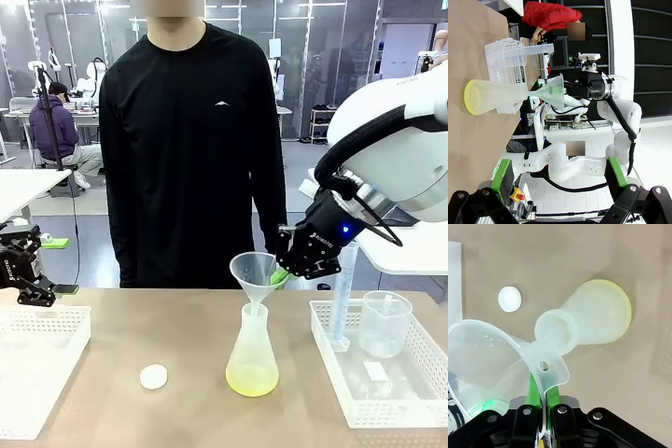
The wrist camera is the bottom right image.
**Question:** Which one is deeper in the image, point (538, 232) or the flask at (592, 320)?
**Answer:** Point (538, 232).

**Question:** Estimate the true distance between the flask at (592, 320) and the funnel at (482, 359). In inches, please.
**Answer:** 5.1 in.

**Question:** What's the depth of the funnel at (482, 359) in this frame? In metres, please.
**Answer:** 0.178 m.

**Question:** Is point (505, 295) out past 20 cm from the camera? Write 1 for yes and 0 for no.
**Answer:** 1

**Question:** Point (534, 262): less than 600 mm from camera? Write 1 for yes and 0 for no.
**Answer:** 1

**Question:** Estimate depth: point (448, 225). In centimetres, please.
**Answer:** 49.1 cm.

